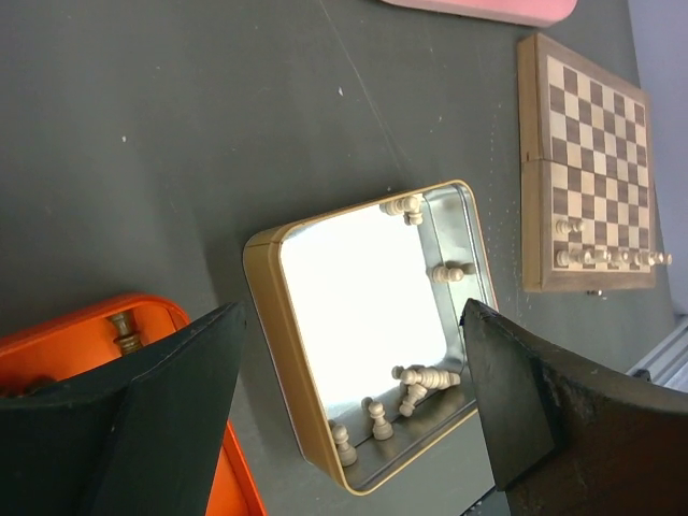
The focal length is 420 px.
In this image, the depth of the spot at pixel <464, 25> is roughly 43 centimeters.
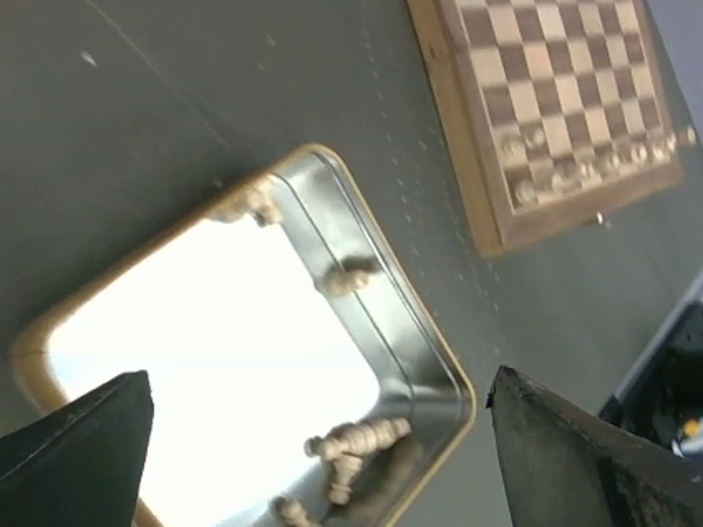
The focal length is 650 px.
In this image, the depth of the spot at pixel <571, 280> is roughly 55 centimeters.
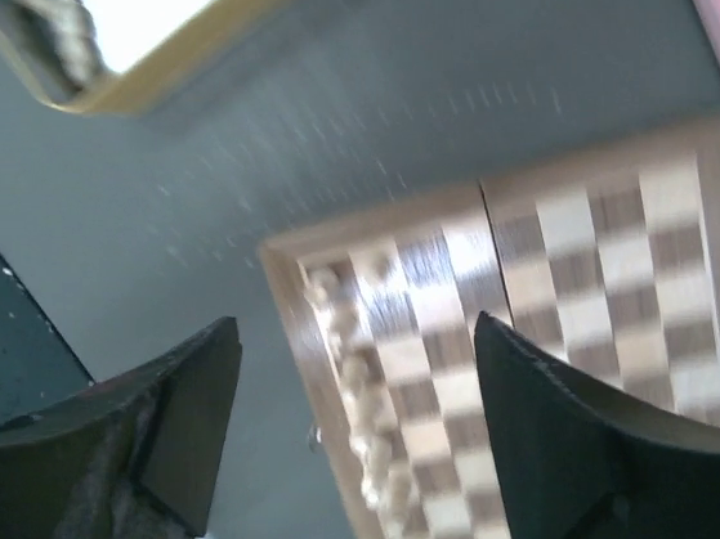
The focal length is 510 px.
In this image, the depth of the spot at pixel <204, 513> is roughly 12 centimeters.
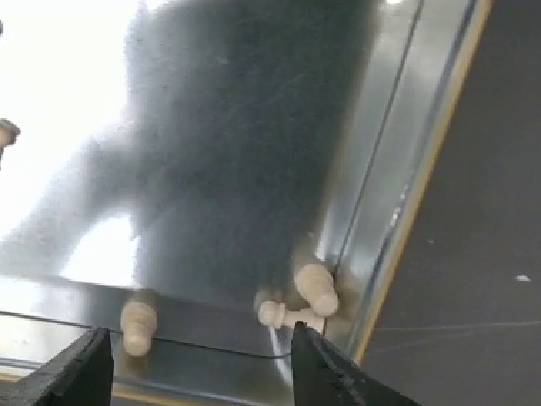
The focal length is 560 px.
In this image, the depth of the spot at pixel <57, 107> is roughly 22 centimeters.
